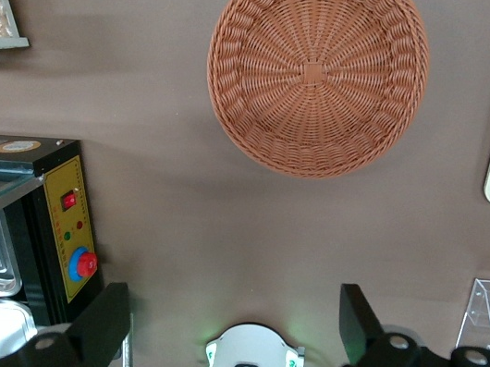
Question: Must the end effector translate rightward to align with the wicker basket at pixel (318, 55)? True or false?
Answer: True.

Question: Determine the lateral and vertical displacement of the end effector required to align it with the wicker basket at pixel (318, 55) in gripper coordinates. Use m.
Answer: Right by 0.092 meters, then up by 0.161 meters.

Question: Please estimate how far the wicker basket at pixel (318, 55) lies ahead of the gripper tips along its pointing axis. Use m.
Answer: Roughly 0.383 meters.

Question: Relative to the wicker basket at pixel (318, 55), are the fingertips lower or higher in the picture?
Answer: Lower.

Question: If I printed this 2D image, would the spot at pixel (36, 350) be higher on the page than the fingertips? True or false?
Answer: False.

